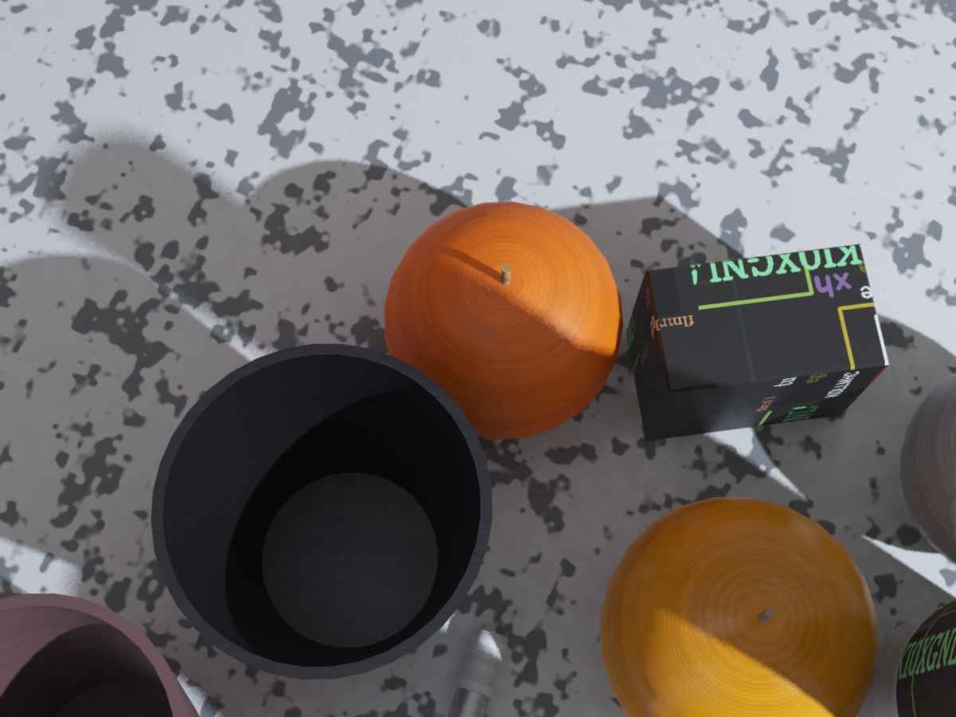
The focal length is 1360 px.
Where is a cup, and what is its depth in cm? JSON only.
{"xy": [321, 511], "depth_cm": 42.3}
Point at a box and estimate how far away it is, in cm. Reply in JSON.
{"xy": [754, 341], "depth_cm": 38.6}
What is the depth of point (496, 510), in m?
0.427
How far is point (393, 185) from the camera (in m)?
0.461
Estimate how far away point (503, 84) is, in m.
0.473
